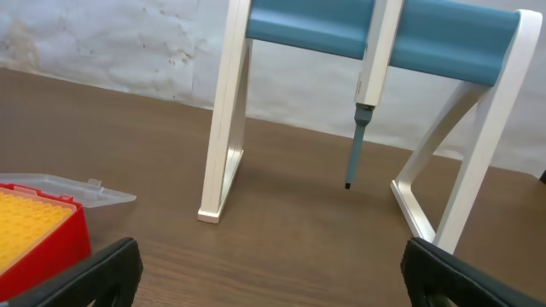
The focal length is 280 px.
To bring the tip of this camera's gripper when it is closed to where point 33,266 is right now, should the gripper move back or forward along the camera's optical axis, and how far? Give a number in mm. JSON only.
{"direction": "forward", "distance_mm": 104}

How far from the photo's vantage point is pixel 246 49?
304mm

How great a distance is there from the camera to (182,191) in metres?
0.38

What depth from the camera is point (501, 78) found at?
268 millimetres

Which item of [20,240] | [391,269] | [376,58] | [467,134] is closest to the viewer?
[20,240]

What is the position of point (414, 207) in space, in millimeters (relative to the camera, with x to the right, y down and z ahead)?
(207, 76, 404)

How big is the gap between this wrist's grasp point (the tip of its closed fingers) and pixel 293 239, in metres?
0.25

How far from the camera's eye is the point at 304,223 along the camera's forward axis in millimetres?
364

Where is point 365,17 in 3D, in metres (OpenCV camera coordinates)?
(0.094, -0.138, 0.277)

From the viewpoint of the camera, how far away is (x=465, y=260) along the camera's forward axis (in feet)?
1.16

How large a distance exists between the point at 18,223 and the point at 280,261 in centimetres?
23.6

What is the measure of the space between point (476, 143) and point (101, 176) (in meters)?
0.45

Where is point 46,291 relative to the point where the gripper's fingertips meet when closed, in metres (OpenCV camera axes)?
(-0.052, -0.004, -0.034)

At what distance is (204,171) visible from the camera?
0.42 metres

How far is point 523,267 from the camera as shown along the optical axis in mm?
360

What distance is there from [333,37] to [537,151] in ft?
2.07

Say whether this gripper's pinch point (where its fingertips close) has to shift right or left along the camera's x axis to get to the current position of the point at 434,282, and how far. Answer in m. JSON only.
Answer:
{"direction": "right", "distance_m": 0.049}

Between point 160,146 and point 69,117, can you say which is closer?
point 160,146

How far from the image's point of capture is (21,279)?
193mm

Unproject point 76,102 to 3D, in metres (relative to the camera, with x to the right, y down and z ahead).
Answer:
(-0.383, -0.103, 0.545)

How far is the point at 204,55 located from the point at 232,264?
44.1cm

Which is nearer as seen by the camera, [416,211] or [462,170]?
[462,170]

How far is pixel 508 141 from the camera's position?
612 mm

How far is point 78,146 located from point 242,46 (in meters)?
0.32

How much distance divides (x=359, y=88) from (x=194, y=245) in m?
0.24

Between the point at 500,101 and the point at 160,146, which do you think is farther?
the point at 160,146

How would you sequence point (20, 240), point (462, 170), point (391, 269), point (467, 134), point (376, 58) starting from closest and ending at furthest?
1. point (20, 240)
2. point (376, 58)
3. point (462, 170)
4. point (391, 269)
5. point (467, 134)
